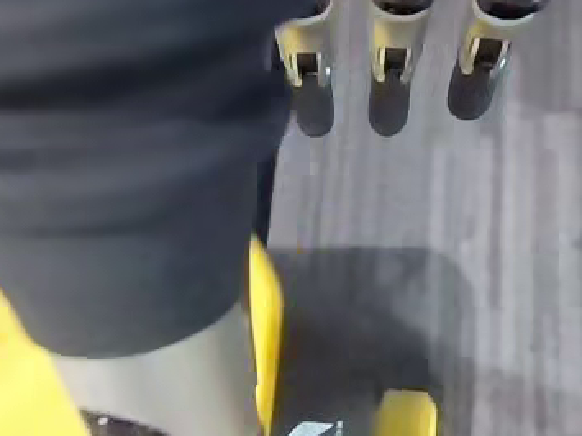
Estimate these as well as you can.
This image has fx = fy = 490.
Input: Distance of pixel (x=528, y=330) from the lens?
Output: 55.1 centimeters.
Input: Now determine: pixel (x=409, y=141) or pixel (x=69, y=179), which is farther from the camera?
Output: Pixel (x=409, y=141) is more distant.
Input: Tell me the distance from the viewpoint to pixel (x=363, y=269).
Output: Approximately 70.7 centimeters.
Input: Distance of pixel (x=535, y=433) from the lens?
Output: The camera is 50.9 centimeters from pixel (x=535, y=433).
Input: Camera distance of pixel (x=574, y=164)?
Output: I'd say 59.0 centimeters.
